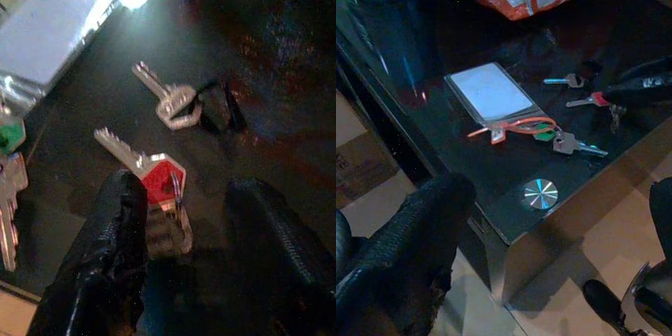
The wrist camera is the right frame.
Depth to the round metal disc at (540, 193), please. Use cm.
The camera is 26.1 centimetres from the round metal disc at (540, 193).
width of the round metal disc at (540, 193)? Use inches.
My estimate is 1.3 inches.
